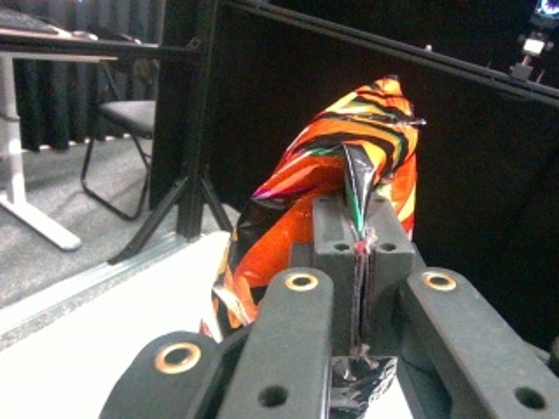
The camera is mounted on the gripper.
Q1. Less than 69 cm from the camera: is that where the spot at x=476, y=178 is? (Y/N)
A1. N

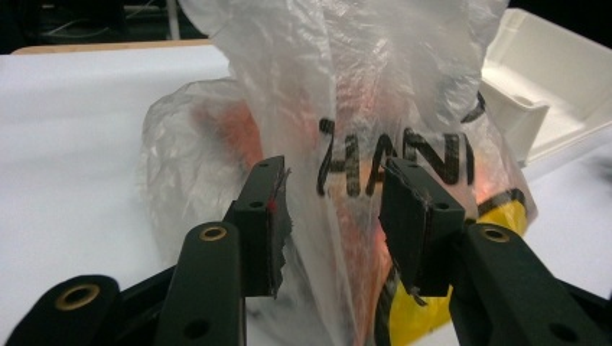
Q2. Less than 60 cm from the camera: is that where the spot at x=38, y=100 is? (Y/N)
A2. Y

